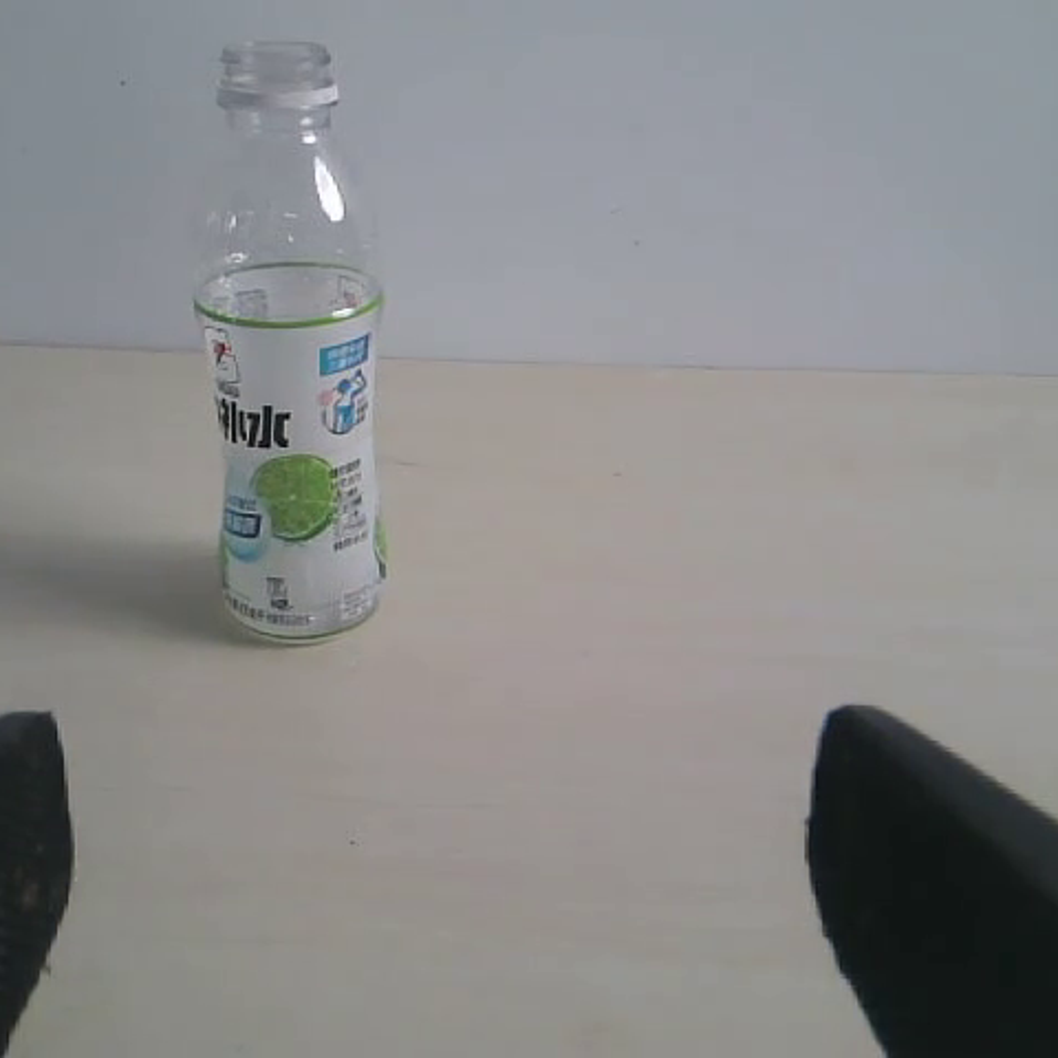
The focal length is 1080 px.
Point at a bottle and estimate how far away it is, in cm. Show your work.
Pixel: (289, 296)
Edges: (286, 42), (291, 639)
Apparent span = √((291 - 286)² + (639 - 42)²) = 597 px
True span ≈ 22.2 cm
Distance from the camera = focal length × true span / apparent span = 1080 × 22.2 / 597 = 40.2 cm
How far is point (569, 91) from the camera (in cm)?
61.1
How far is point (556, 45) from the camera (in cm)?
59.8
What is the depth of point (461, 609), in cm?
46.8
